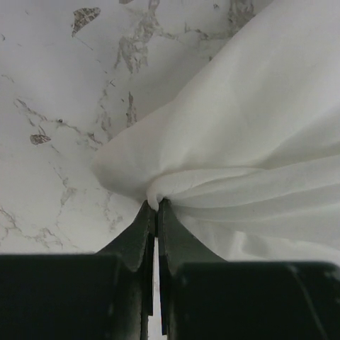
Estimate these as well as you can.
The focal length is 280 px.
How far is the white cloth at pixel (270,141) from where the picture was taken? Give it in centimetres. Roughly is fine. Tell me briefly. The depth of the white cloth at pixel (270,141) is 13cm.
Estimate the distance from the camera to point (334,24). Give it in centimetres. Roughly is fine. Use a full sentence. From where the picture was taken, point (334,24) is about 10cm away.
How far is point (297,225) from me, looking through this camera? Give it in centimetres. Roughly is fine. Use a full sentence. As far as I can tell, point (297,225) is 14cm from the camera.
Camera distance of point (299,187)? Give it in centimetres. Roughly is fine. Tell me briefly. In this image, the depth of point (299,187) is roughly 13cm.
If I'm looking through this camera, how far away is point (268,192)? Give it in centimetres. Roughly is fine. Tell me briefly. Point (268,192) has a depth from the camera of 13cm.
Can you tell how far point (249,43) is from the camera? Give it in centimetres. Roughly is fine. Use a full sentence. As far as I can tell, point (249,43) is 10cm from the camera.
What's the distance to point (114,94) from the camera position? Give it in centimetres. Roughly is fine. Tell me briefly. The camera is separated from point (114,94) by 12cm.
